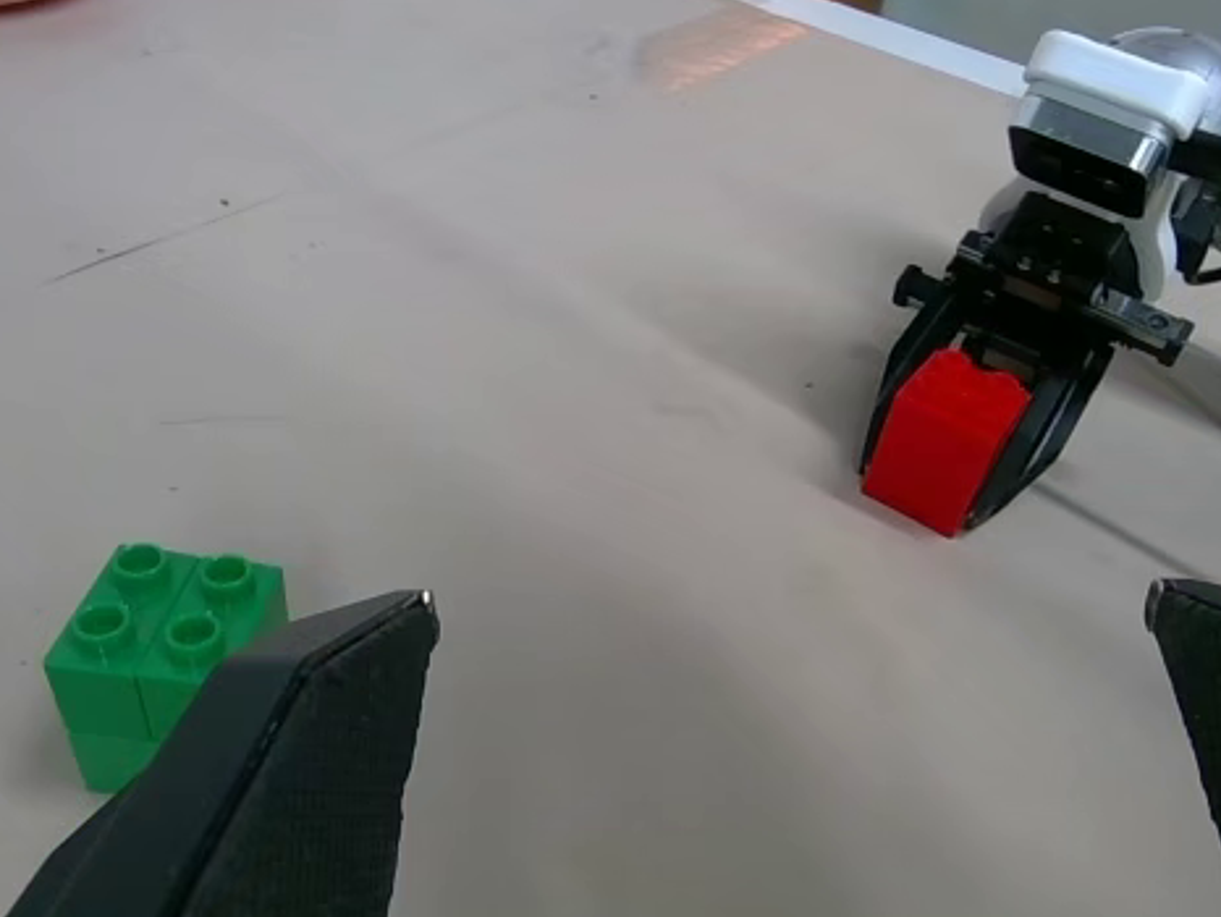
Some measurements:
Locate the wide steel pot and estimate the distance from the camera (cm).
Not in this picture.
